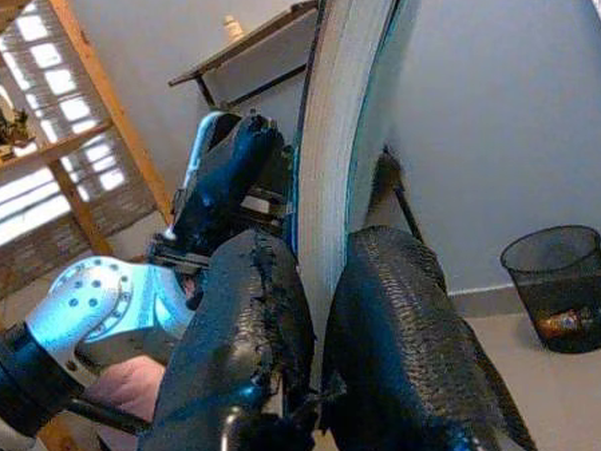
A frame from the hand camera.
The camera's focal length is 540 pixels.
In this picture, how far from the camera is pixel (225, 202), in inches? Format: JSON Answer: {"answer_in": 8.9}
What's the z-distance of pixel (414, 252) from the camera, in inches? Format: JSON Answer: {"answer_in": 3.2}
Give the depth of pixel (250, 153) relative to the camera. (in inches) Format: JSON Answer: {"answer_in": 8.3}
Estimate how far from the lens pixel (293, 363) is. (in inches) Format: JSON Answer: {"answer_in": 2.6}
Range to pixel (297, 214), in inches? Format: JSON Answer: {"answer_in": 3.1}
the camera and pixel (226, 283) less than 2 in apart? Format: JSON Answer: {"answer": false}
